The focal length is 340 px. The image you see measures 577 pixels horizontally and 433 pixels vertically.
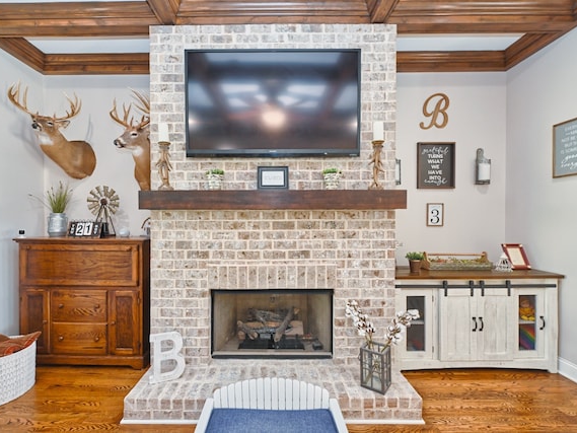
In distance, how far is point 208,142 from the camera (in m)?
2.64

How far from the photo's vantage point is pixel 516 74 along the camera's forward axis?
3.42 meters

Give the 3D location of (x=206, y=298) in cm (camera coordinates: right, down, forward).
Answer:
(-65, 64, 268)

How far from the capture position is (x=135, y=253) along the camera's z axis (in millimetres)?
2851

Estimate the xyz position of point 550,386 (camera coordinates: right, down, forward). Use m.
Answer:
(2.00, 1.31, 2.71)

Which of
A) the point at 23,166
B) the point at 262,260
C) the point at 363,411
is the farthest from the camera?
the point at 23,166

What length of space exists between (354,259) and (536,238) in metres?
1.79

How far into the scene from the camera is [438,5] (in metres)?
2.64

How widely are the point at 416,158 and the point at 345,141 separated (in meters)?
1.23

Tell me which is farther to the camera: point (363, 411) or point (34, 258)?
point (34, 258)

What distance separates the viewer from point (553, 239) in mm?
3007

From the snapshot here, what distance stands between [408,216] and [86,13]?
3316mm

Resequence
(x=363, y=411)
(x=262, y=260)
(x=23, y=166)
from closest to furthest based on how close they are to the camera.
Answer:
1. (x=363, y=411)
2. (x=262, y=260)
3. (x=23, y=166)

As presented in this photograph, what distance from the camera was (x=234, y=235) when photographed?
268 cm

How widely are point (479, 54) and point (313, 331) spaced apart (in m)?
3.08

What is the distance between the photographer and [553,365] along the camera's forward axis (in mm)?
2927

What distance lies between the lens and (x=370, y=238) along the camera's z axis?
2.72 m

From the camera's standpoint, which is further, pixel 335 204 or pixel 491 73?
pixel 491 73

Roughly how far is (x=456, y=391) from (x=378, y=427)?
2.62ft

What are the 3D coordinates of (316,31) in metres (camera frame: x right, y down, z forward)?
(0.22, -1.44, 2.69)

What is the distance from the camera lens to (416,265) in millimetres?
3088

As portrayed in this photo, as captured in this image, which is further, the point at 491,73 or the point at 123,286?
the point at 491,73

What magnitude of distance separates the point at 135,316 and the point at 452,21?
3478 mm
